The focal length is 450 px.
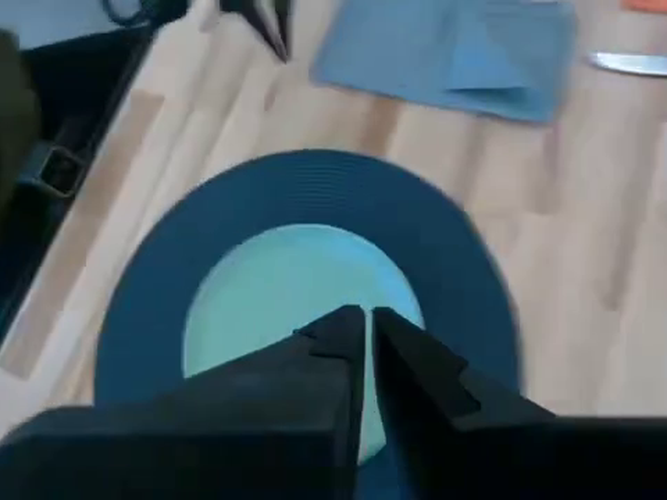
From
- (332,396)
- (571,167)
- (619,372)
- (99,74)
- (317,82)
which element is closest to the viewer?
(332,396)

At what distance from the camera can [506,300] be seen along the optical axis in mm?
364

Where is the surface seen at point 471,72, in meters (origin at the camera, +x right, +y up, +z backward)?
(0.133, 0.171, -0.433)

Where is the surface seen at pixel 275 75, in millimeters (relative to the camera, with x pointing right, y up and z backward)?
(-62, 188, -483)

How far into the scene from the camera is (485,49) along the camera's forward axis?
17.25 inches

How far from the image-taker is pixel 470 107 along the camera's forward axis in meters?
0.424

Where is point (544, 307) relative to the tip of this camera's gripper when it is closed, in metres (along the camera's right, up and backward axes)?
(0.159, -0.027, -0.250)

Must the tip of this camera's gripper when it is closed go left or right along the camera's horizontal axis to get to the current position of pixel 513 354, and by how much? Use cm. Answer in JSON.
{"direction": "right", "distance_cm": 13.1}

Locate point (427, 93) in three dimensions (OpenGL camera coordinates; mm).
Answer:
(91, 152, -437)

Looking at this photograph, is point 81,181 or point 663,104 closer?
point 663,104

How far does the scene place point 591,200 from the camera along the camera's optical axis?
376mm

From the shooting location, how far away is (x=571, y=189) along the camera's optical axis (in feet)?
1.256

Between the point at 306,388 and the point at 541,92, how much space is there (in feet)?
1.424

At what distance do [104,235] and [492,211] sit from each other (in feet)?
1.264

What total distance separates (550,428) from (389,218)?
1.217 feet

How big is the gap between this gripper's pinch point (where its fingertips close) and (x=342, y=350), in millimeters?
31

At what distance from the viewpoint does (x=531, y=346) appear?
352 millimetres

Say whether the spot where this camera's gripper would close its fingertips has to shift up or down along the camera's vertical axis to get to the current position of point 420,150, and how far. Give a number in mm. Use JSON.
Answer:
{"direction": "up", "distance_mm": 111}

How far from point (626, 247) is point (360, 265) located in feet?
0.700

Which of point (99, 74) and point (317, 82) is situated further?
point (99, 74)

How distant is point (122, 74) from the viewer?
53.4cm

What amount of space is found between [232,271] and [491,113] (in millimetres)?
278

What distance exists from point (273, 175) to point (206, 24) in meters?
0.230

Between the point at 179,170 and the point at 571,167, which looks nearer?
the point at 571,167

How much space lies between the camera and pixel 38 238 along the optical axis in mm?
490

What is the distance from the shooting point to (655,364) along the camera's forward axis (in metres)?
0.332

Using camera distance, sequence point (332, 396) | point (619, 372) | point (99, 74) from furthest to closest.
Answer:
point (99, 74) > point (619, 372) > point (332, 396)
